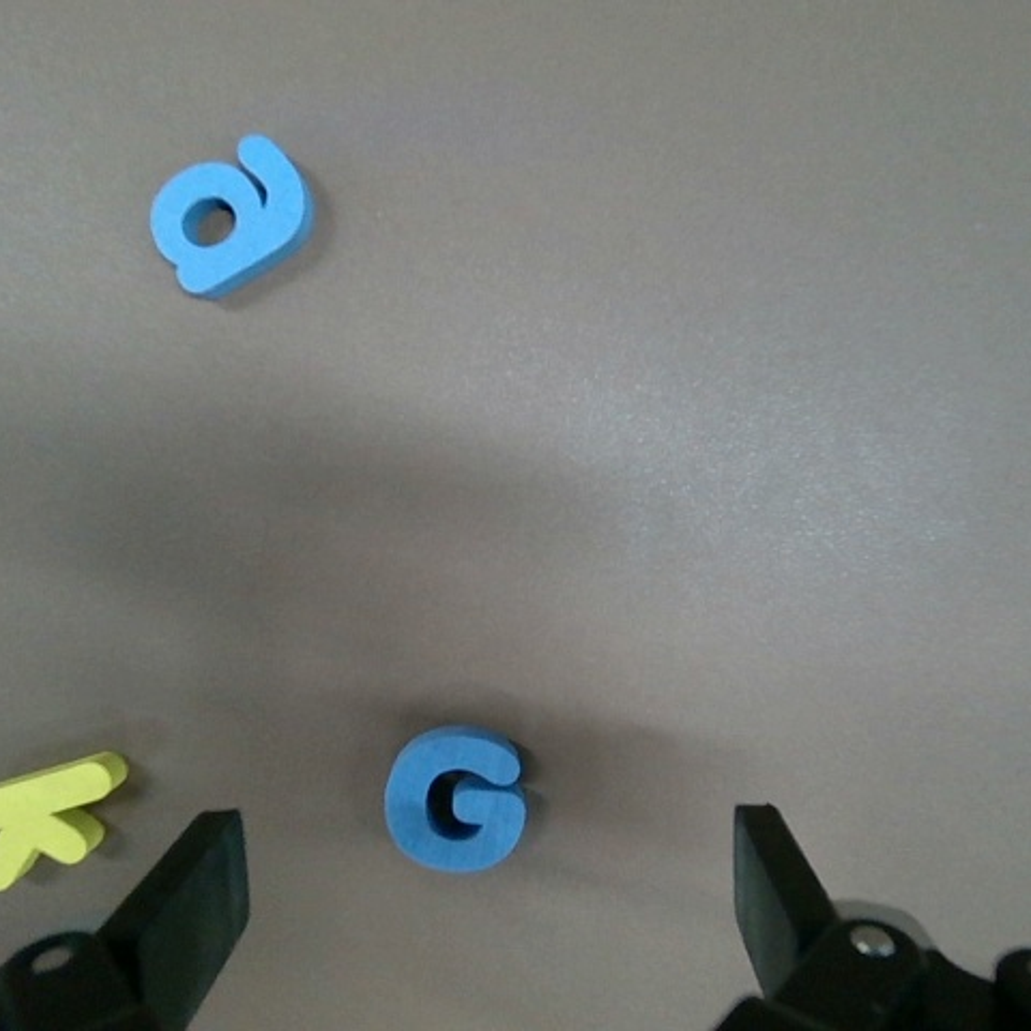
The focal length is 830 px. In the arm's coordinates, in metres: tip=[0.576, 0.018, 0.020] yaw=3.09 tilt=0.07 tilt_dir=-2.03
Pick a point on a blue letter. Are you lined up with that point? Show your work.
Blue letter: at (452, 795)
Spot straight below the gripper: (493, 785)
Offset right in the image ≈ -0.009 m
Offset up in the image ≈ -0.004 m
Image right, in the arm's axes = (cos(yaw), sin(yaw)) = (cos(3.09), sin(3.09)) = (-0.999, 0.052)
Image up, in the arm's axes = (-sin(yaw), cos(yaw)) = (-0.052, -0.999)
Move = offset right * image right + offset up * image up = -0.009 * (-0.999, 0.052) + (-0.004) * (-0.052, -0.999) = (0.009, 0.004) m
Target = tip + move = (0.576, 0.018) + (0.009, 0.004) = (0.585, 0.022) m
Distance to move = sqrt(0.009^2 + 0.004^2) = 0.010 m
Lined up (within 0.02 m)? 0.010 < 0.02, so yes
